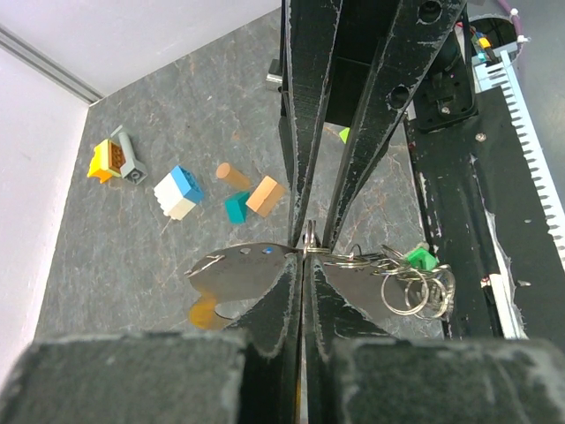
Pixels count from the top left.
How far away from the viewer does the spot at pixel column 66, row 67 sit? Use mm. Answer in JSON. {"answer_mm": 886}
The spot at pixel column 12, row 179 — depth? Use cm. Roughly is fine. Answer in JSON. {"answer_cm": 77}
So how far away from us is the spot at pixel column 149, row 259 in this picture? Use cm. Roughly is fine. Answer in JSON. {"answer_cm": 63}
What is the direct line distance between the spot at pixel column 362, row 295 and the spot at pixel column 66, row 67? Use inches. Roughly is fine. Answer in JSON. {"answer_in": 38}
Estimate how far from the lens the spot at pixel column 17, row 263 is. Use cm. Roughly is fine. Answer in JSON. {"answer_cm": 74}
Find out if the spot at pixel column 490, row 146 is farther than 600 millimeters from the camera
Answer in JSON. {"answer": false}
